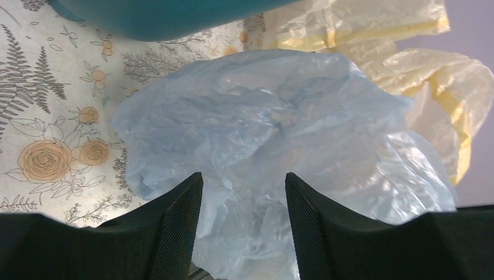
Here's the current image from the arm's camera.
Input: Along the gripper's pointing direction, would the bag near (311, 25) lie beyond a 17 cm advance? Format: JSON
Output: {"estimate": true}
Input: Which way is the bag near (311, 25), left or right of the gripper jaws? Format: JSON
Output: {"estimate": "right"}
